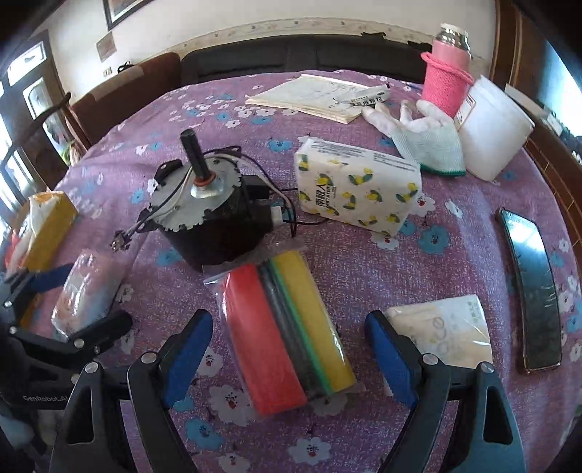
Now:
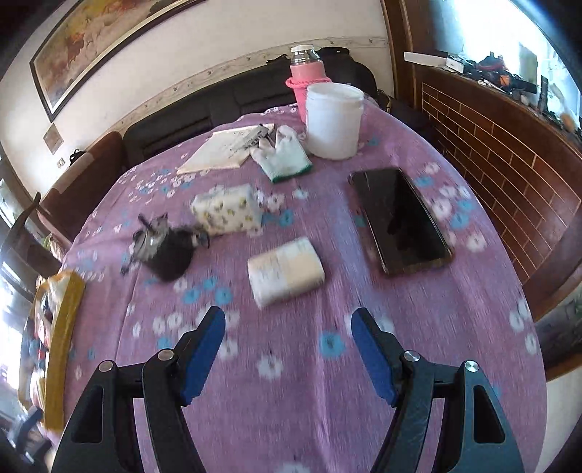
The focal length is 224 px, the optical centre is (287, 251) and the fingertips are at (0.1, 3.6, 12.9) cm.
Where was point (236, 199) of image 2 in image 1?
[401, 180]
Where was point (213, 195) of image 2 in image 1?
[351, 154]
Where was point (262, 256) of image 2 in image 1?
[418, 306]
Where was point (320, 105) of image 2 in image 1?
[498, 105]
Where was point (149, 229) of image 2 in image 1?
[200, 165]
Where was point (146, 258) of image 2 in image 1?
[173, 223]
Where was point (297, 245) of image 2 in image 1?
[469, 307]
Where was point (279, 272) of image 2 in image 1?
[445, 352]
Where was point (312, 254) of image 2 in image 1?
[486, 332]
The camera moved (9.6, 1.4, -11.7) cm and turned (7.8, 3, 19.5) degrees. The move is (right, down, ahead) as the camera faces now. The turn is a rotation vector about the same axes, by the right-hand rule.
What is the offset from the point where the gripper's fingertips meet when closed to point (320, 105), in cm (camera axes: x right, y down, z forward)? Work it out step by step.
In image 1: (498, 105)
Lens distortion: too large to triangulate
Depth ≈ 25.4 cm
Right of the camera ≈ 4.5 cm
Down from the camera ≈ -19.7 cm
From the fingertips = (right, down, depth) - fingertips = (4.5, -19.7, 25.4) - (0.1, 3.6, 12.9) = (4.4, -23.3, 12.5) cm
Between the fingers? no
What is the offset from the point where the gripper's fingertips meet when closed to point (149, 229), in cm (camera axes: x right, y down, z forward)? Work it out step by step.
In image 1: (200, 165)
Lens distortion: too large to triangulate
Depth ≈ 22.8 cm
Right of the camera ≈ -16.4 cm
Down from the camera ≈ -2.6 cm
From the fingertips = (right, down, depth) - fingertips = (-16.4, -2.6, 22.8) - (0.1, 3.6, 12.9) = (-16.5, -6.2, 9.9) cm
Between the fingers? no
